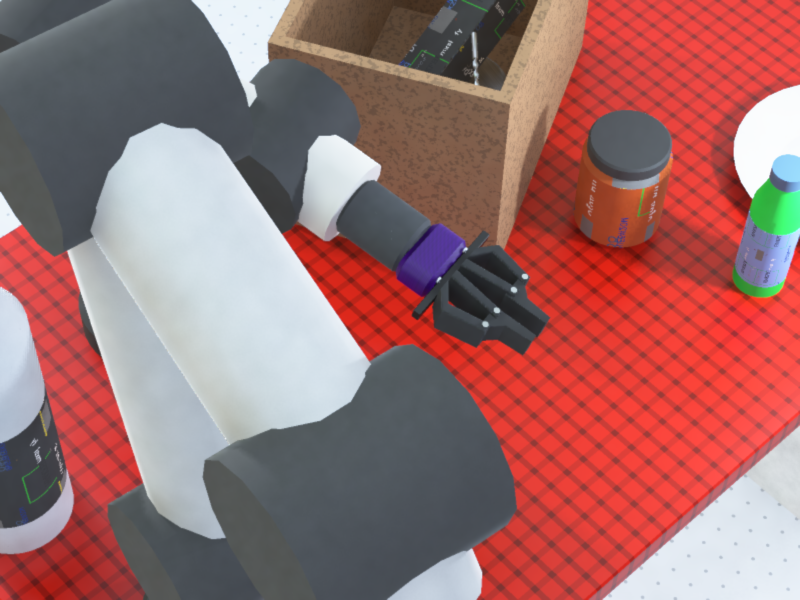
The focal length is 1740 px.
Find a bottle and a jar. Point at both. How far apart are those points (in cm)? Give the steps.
Bottle: pixel (770, 231), depth ≈ 143.5 cm
Jar: pixel (623, 178), depth ≈ 146.0 cm
Gap across the image ≈ 12.7 cm
Depth gap = 146.0 - 143.5 = 2.5 cm
Straight-line distance = √(gap across the image² + depth gap²) = √(12.7² + 2.5²) = 12.9 cm
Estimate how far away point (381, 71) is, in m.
1.355
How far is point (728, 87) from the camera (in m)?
1.655
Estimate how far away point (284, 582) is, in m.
0.853
